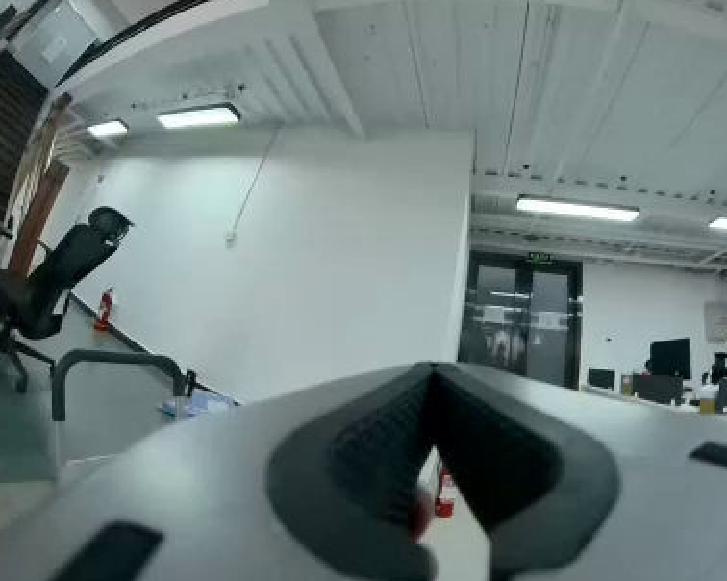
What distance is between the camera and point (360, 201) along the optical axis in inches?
86.25

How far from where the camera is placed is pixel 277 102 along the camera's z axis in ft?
7.76

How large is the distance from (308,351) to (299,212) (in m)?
1.07

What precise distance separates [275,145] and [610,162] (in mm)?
3179

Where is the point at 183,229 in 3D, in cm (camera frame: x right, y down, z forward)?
(-178.3, -51.3, 273.2)

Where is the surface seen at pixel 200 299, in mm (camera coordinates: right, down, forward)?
(-1388, 113, 2484)

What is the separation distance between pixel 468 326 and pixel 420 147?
9.766 ft

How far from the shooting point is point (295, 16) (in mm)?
1216

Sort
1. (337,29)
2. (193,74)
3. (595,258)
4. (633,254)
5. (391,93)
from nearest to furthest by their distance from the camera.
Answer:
(337,29)
(391,93)
(193,74)
(633,254)
(595,258)

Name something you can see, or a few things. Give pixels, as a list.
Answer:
- black office chair [47, 289]

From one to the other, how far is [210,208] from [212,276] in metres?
0.69

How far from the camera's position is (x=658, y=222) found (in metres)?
2.34

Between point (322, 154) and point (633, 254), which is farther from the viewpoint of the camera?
point (633, 254)

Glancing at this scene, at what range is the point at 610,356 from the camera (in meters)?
3.35

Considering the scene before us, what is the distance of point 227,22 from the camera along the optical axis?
1.33 metres

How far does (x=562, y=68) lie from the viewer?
115.1 centimetres

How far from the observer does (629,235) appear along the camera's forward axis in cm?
263.9

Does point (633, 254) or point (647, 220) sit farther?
point (633, 254)
